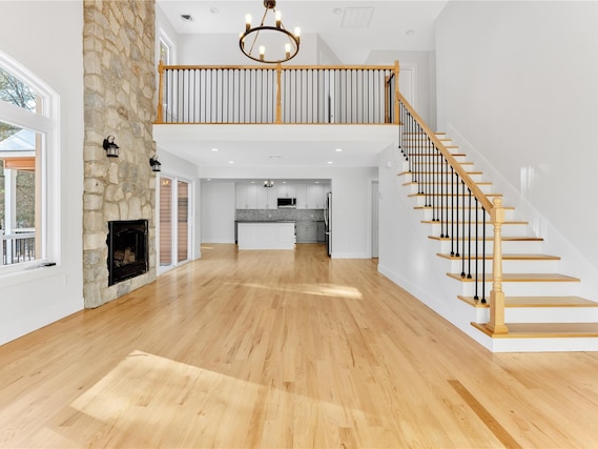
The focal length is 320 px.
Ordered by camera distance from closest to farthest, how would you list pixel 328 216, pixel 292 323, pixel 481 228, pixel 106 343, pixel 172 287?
pixel 106 343 → pixel 292 323 → pixel 481 228 → pixel 172 287 → pixel 328 216

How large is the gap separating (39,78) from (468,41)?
19.4ft

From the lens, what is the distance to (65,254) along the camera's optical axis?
339cm

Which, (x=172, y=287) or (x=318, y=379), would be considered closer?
(x=318, y=379)

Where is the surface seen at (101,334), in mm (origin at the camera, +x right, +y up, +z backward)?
(-1782, -994, -2856)

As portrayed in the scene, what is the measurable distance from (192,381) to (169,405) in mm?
270

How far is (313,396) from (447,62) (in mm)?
6280

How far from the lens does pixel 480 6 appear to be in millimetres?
4862

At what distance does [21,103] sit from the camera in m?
2.93

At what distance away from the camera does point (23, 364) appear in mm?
2288

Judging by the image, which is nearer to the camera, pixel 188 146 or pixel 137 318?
pixel 137 318

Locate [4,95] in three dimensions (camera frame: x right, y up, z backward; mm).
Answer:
(-2554, 1123, -2742)

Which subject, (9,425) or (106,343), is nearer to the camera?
(9,425)

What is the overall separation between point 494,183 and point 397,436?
160 inches

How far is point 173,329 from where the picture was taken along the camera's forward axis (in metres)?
3.00

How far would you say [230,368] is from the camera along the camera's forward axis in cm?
222

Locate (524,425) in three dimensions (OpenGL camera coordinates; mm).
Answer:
(1149, -1021, -1630)

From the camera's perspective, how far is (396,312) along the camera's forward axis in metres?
3.55

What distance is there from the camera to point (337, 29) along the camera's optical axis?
23.1 feet

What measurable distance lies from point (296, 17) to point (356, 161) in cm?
322

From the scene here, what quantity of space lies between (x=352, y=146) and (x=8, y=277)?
4958 mm

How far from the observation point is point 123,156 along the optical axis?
4261 mm

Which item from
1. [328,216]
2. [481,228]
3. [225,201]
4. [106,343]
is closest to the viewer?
[106,343]
